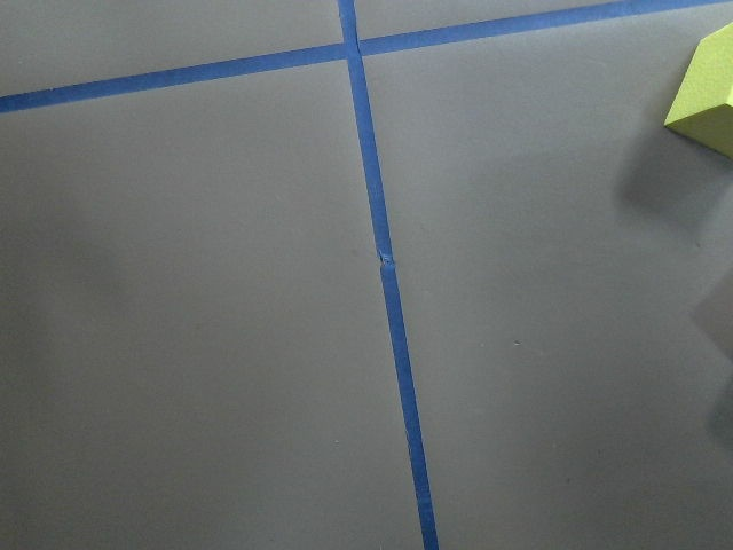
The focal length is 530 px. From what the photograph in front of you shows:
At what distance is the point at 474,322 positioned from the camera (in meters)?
0.355

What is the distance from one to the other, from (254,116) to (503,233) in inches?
6.97

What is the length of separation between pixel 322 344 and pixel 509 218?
0.486 feet

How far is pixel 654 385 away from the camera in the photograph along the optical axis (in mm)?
362

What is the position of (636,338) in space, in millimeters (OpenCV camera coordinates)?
(182, 41, 359)

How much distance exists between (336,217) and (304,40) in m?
0.112

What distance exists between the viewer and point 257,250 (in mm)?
346

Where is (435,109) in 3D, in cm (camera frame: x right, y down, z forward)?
(4.4, -10.8, 34.2)

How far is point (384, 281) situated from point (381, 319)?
0.99 inches

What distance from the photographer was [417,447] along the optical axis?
361 millimetres

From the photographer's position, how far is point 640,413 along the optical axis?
1.194ft

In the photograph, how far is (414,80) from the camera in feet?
1.115

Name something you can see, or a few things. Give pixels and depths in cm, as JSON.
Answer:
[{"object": "yellow-green block", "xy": [703, 93], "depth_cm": 31.5}]

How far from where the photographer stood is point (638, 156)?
1.144ft

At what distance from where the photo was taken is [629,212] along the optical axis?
1.154 feet

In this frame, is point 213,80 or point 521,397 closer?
point 213,80

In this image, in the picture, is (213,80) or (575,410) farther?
(575,410)
